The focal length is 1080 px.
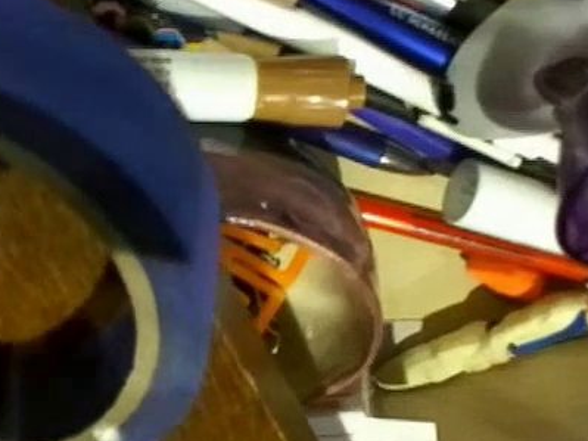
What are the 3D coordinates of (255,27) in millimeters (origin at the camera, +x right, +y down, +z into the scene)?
(-10, -47, 266)

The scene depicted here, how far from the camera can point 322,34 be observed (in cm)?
26.8

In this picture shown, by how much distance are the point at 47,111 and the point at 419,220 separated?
0.20m

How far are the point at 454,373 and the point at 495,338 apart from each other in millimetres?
24

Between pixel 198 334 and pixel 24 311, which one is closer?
pixel 198 334

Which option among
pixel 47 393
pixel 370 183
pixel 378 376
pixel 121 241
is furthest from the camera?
pixel 378 376

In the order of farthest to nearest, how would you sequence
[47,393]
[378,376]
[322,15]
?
[378,376]
[322,15]
[47,393]

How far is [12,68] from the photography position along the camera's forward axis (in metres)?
0.14

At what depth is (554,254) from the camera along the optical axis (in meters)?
0.32

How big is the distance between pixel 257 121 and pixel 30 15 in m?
0.13

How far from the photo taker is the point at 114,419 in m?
0.17

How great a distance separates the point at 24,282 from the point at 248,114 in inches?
3.75

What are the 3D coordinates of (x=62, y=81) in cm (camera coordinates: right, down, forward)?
(-3.0, -1.8, 13.9)

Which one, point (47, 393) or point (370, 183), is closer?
point (47, 393)

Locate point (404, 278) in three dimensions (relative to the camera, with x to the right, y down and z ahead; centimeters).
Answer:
(3.3, 1.8, 34.5)

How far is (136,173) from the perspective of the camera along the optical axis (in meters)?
0.14

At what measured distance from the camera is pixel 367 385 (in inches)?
13.32

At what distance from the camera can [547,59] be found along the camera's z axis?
0.836ft

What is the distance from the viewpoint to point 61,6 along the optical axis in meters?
0.15

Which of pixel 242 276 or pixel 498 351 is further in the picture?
pixel 498 351

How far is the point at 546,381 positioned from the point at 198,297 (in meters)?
0.21

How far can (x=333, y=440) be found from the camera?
33.3cm

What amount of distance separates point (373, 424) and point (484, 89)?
114mm
